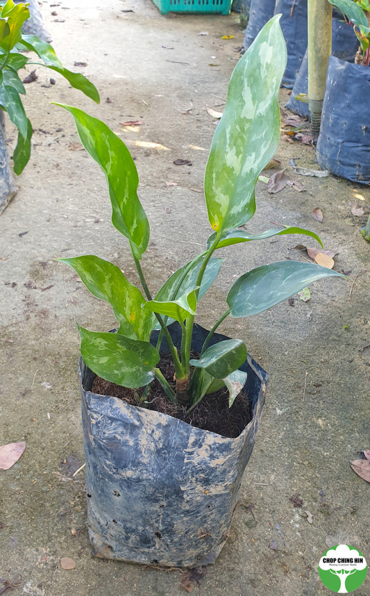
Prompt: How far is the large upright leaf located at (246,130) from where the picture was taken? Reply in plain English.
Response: The distance between the lens and the large upright leaf located at (246,130) is 30.1 inches.

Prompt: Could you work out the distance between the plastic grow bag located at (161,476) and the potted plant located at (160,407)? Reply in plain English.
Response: The actual distance between the plastic grow bag located at (161,476) and the potted plant located at (160,407) is close to 3.2 inches.

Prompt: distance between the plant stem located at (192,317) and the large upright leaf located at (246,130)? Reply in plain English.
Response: The real-world distance between the plant stem located at (192,317) and the large upright leaf located at (246,130) is approximately 7.2 inches.

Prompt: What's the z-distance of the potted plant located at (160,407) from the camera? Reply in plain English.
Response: Seen from the camera, the potted plant located at (160,407) lies at a depth of 34.4 inches.

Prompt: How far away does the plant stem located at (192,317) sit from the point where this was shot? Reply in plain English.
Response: The plant stem located at (192,317) lies at roughly 31.9 inches from the camera.

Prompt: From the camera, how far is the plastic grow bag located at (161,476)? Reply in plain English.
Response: The range from the camera to the plastic grow bag located at (161,476) is 32.3 inches.

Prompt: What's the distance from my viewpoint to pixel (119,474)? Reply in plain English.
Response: Pixel (119,474) has a depth from the camera of 32.9 inches.

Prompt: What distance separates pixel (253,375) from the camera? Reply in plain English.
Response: The depth at pixel (253,375) is 35.2 inches.

